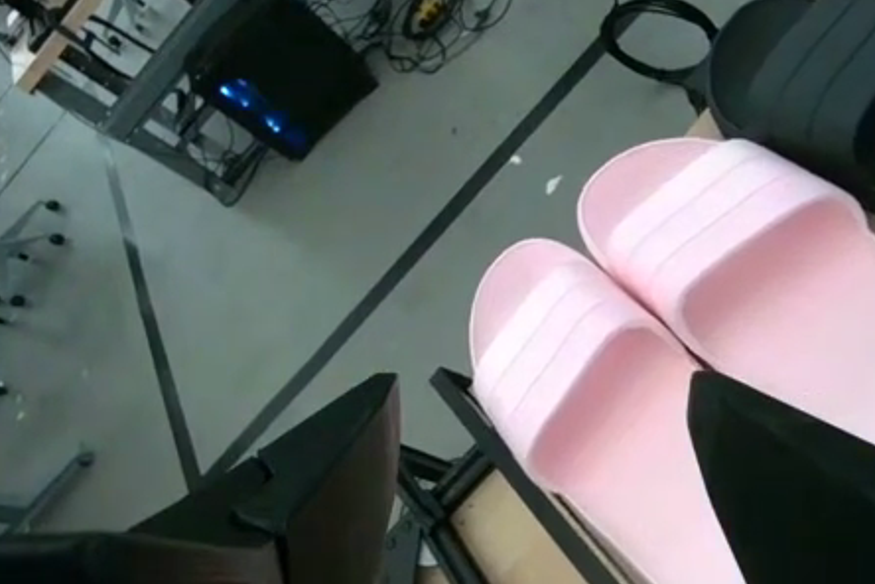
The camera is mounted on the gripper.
For alignment with the black slide at x=870, y=81, the direction of travel is right.
Ignoring sideways offset, the strap at x=830, y=66 is ahead of the fingertips along the gripper's pointing direction by 21 centimetres.
To line the gripper up with the strap at x=830, y=66, it should move 15 centimetres right and 5 centimetres up.
The approach-axis offset between the TCP and the black slide at x=870, y=81 is 19 centimetres.
